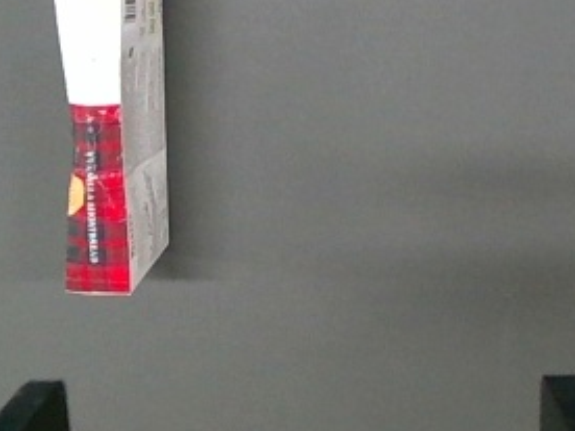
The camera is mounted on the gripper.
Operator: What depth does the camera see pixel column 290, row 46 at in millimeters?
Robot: 535 mm
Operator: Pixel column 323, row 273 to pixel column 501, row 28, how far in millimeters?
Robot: 210 mm
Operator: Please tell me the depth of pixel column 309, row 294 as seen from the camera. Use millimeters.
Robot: 586 mm
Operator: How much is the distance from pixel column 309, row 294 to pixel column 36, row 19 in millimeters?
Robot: 265 mm
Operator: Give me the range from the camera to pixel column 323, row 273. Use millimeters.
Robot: 580 mm
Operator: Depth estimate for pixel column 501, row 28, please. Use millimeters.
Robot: 519 mm
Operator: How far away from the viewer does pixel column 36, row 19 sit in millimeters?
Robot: 545 mm
